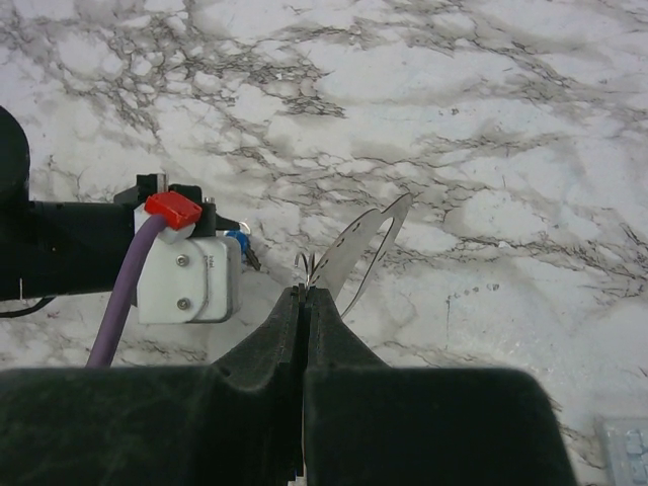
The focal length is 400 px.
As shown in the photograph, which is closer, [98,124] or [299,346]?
[299,346]

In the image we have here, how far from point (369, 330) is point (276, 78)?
0.911 ft

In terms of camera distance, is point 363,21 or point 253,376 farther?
point 363,21

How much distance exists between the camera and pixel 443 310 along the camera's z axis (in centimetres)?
32.4

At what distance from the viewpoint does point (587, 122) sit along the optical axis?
1.129 ft

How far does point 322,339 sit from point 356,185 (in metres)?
0.289

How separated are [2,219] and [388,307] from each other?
26.0cm

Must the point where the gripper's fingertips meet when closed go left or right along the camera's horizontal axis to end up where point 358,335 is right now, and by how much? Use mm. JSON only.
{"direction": "right", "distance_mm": 32}

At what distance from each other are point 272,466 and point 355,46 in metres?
0.427

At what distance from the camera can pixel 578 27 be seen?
371 millimetres

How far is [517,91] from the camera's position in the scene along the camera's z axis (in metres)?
0.364

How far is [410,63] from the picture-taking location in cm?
39.4

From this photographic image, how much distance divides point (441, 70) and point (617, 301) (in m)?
0.255

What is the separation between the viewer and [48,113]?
1.535 feet

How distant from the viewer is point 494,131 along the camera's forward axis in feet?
1.174

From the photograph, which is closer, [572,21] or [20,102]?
[572,21]

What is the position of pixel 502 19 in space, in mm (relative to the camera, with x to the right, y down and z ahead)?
(174, -224, 388)

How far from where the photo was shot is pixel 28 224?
0.635 feet

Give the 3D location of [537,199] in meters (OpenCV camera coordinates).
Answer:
(0.178, -0.039, 0.334)

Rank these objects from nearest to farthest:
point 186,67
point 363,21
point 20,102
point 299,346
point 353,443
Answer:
point 353,443, point 299,346, point 363,21, point 186,67, point 20,102

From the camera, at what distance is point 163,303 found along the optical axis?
0.595ft

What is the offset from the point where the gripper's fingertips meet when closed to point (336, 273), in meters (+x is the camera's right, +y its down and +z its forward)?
(0.010, -0.008, 0.012)

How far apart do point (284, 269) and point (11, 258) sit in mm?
202

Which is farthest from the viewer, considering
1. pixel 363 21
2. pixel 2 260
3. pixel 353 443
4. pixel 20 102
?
pixel 20 102

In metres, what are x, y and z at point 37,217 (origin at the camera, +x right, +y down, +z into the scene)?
(-0.155, -0.015, 0.211)

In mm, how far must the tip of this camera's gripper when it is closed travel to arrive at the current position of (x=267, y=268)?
219

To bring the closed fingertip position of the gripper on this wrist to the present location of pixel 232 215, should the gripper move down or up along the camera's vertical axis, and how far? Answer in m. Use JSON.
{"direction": "up", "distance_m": 0.049}
